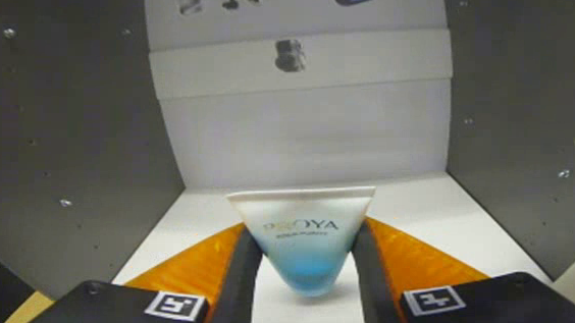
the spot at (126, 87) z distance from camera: 31 centimetres.
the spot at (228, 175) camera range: 43 centimetres.
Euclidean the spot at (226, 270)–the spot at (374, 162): 32 centimetres.
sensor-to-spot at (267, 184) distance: 43 centimetres.
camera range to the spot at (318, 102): 38 centimetres.
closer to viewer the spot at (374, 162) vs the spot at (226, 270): The spot at (226, 270).
